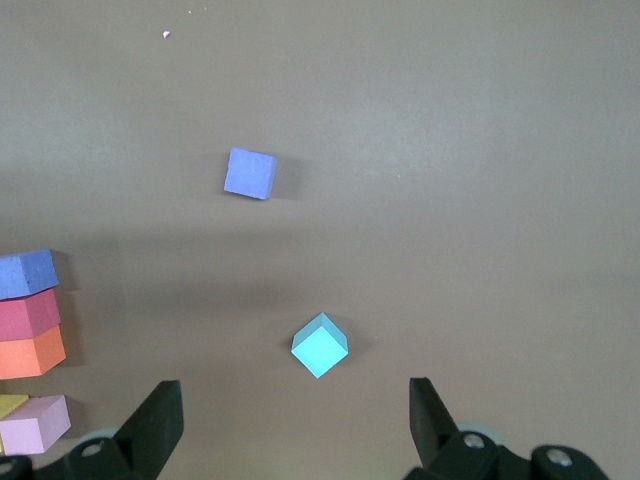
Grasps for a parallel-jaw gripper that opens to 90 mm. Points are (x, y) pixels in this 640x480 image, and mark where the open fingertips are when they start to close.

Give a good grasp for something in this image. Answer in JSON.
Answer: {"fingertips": [[226, 167], [280, 179]]}

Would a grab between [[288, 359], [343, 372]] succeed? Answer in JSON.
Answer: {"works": false, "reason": "slips"}

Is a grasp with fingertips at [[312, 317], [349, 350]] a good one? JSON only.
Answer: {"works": true}

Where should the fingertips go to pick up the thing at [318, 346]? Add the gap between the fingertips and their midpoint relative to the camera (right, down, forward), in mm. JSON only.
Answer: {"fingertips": [[290, 344], [348, 337]], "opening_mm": 90, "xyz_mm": [-4, 153, 596]}

